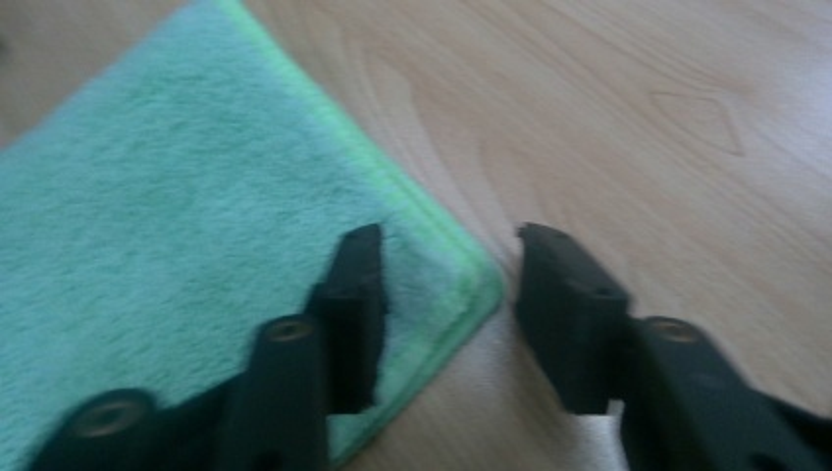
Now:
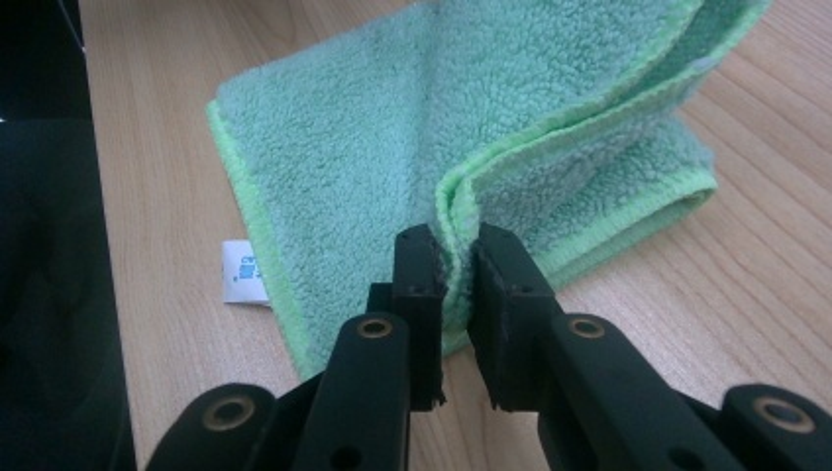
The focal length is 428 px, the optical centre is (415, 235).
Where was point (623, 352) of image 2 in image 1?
on the gripper
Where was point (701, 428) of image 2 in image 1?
on the gripper
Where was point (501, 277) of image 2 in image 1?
on the gripper
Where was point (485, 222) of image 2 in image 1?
moved
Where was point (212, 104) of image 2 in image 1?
out of view
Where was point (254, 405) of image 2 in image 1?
on the gripper
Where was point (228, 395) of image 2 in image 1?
on the gripper
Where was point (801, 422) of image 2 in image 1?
on the gripper
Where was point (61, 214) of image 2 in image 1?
out of view
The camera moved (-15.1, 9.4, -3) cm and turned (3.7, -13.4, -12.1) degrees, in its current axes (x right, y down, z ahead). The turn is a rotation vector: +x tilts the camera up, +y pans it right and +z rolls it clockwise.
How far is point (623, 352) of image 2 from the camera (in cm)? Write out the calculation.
In image 1: it moves with the camera, so can't triangulate
Estimated depth ~ 6.3 cm
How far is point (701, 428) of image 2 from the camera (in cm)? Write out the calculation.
In image 1: it moves with the camera, so can't triangulate
Estimated depth ~ 4.9 cm
